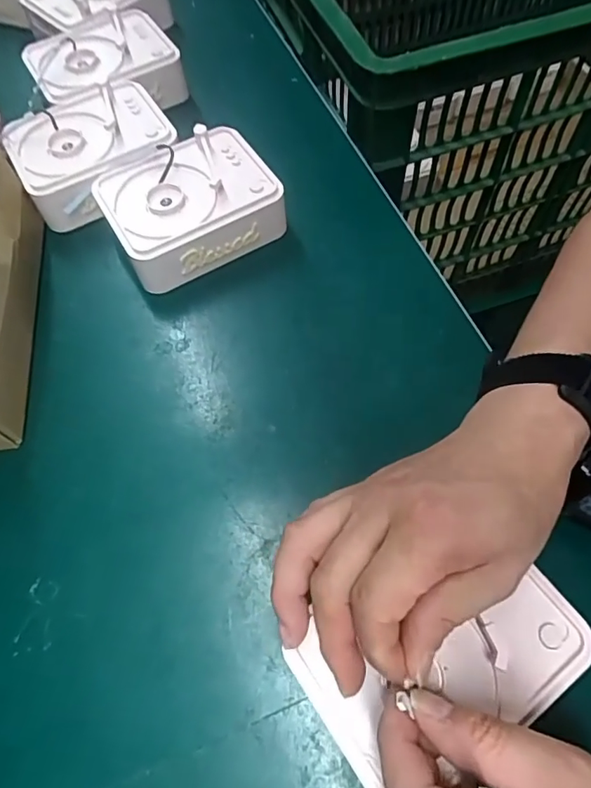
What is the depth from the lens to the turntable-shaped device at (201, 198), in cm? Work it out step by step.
Edges: (123, 250), (271, 170)
Real size across the line of sight: about 13.3 cm
Size in pixels = sqrt((271 - 123)^2 + (250 - 170)^2) = 168 px
Focal length: about 500 px
Depth = focal length * real size / size in pixels = 500 * 13.3 / 168 = 39.6 cm
